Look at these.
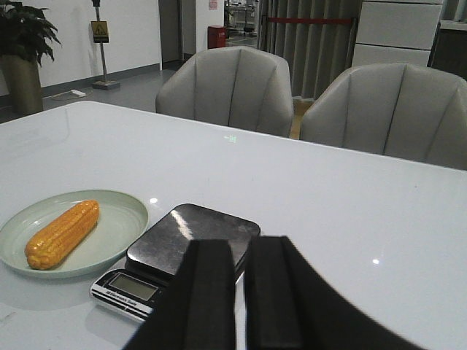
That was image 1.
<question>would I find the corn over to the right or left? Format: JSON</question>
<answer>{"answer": "left"}</answer>
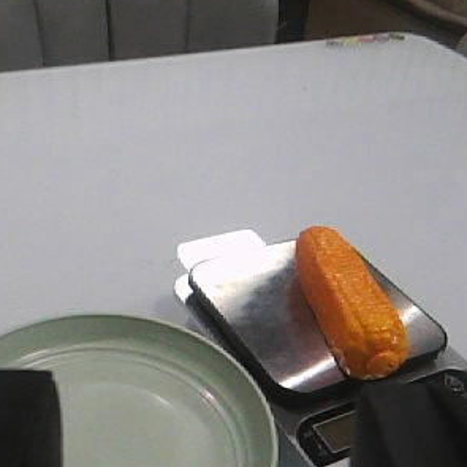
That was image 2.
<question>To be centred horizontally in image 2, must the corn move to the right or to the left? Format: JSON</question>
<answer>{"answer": "left"}</answer>
